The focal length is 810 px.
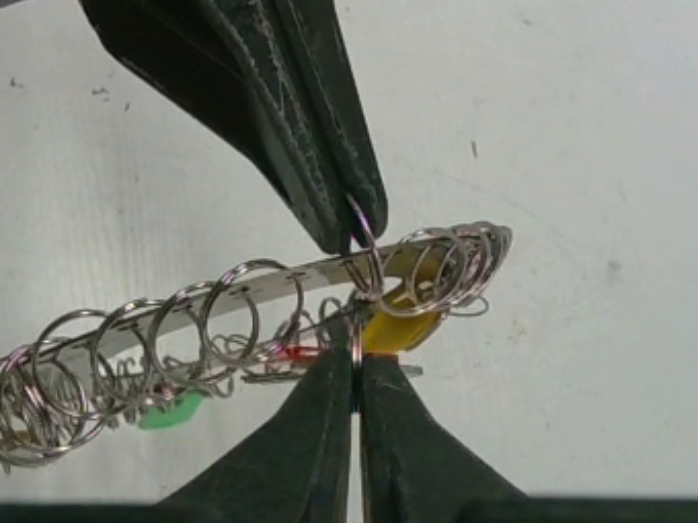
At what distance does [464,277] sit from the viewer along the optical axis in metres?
0.17

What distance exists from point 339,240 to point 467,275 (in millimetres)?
35

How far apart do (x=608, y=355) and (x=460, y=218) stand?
13.6 centimetres

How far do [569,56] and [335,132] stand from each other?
503mm

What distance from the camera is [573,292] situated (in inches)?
21.04

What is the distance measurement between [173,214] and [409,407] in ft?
1.14

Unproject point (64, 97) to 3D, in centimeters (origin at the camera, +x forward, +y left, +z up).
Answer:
(43.9, 15.3, 8.8)

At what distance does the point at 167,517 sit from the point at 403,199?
471 mm

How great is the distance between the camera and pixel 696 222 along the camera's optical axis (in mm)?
601

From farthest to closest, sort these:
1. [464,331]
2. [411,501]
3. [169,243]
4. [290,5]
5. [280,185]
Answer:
1. [464,331]
2. [169,243]
3. [280,185]
4. [290,5]
5. [411,501]

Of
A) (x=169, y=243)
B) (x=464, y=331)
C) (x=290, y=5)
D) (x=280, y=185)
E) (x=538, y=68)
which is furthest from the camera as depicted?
(x=538, y=68)

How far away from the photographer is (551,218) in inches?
21.51

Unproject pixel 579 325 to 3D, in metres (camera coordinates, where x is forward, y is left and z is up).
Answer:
(0.528, -0.152, -0.042)

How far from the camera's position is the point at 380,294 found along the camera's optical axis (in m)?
0.16

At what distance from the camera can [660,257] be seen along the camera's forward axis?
0.58 metres

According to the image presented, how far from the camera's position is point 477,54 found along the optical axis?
56.5 cm

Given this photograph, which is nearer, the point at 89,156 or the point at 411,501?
the point at 411,501

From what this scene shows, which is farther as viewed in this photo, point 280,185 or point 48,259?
point 48,259

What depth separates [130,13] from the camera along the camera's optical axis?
0.562 feet

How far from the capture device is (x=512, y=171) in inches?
21.45

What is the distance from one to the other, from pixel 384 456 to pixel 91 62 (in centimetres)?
40.7

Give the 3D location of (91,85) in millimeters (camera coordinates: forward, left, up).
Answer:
(447, 141, 97)

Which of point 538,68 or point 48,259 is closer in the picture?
point 48,259
